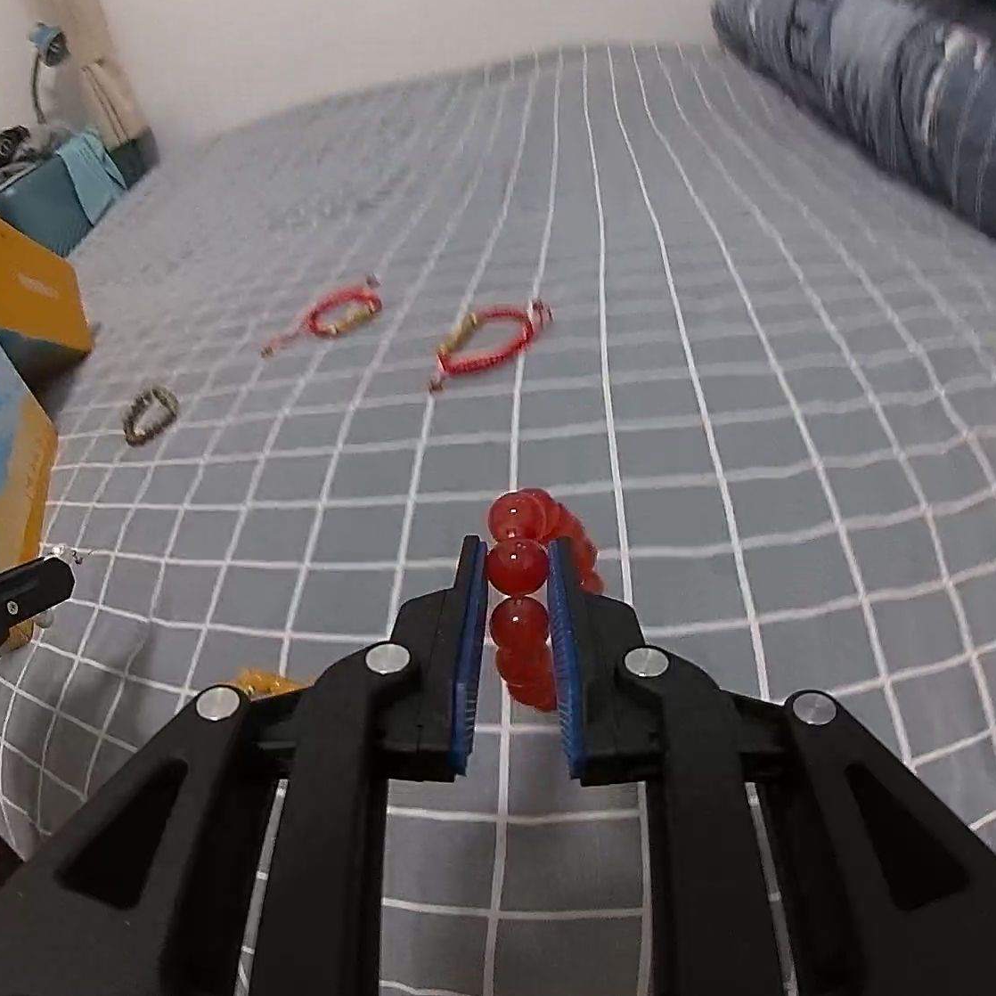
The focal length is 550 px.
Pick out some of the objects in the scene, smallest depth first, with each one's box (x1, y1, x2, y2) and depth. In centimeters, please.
1. red braided bracelet: [429, 299, 551, 391]; 35.4 cm
2. red braided bracelet: [263, 274, 382, 356]; 42.6 cm

